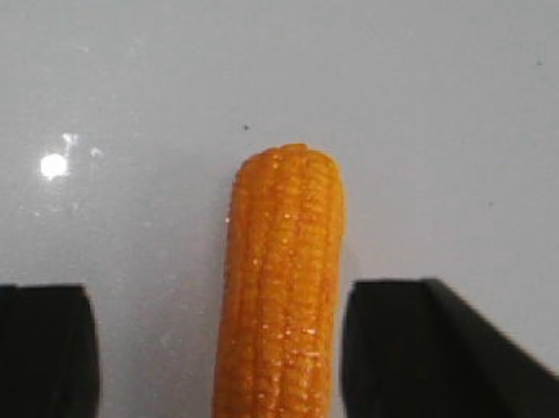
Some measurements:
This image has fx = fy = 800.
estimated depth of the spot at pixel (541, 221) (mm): 353
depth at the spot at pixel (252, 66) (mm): 381
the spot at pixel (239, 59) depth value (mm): 382
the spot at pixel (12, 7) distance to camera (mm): 386
